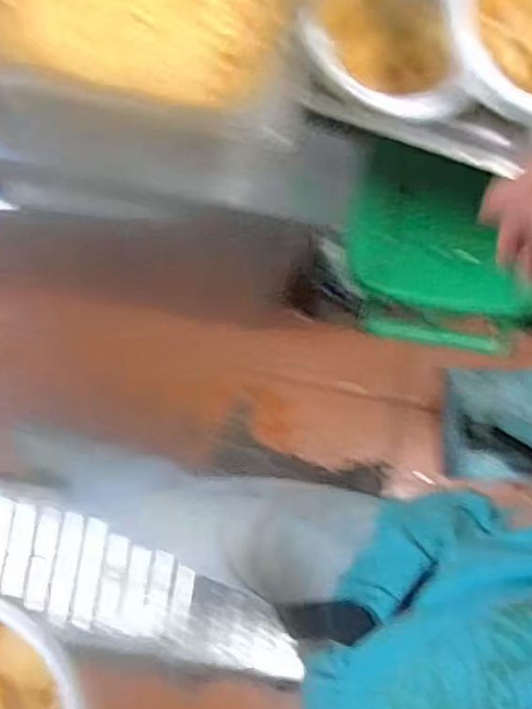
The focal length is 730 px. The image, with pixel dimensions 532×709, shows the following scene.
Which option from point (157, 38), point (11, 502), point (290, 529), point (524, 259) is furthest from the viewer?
point (11, 502)

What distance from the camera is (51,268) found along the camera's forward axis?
1546 millimetres

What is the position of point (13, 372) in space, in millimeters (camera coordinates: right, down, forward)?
(-545, 44, 1560)

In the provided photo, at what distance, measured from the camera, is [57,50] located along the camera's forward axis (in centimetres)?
57.2

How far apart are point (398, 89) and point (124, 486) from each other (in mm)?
977

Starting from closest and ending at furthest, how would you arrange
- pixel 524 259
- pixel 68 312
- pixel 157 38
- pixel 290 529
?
pixel 524 259
pixel 157 38
pixel 290 529
pixel 68 312

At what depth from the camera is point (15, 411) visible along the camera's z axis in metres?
1.562

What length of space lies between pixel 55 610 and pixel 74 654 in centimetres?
10.6

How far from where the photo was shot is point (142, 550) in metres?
1.412

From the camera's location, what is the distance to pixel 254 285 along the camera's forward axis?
5.321 feet

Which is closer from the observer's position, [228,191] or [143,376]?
[228,191]

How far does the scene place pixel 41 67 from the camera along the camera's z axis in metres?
0.565

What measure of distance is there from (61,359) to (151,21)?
3.663 ft

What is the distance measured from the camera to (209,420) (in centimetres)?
167.4

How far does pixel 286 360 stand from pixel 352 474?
0.331 metres

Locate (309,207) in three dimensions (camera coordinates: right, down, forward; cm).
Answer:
(6.0, -20.3, 108.1)

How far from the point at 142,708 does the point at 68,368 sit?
751 mm

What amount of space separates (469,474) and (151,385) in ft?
2.382

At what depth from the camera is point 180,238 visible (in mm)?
1604

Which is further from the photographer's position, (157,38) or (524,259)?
(157,38)

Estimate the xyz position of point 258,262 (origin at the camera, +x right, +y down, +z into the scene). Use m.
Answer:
(-0.018, -0.188, 1.600)

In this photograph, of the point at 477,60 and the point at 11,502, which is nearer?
the point at 477,60

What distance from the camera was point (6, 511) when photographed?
142.3cm
